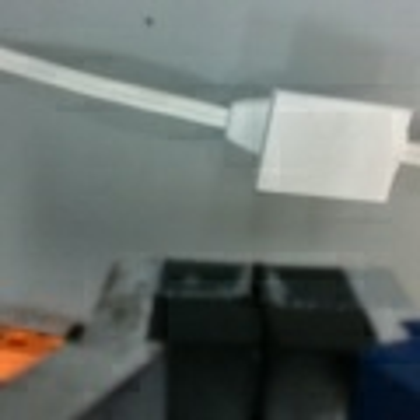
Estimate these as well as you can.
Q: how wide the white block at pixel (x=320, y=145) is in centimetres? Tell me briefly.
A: About 2.8 centimetres.
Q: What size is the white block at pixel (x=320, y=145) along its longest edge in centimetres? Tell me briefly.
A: 4.2 centimetres.
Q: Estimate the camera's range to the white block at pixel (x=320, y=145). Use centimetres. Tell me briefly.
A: Looks like 16.1 centimetres.
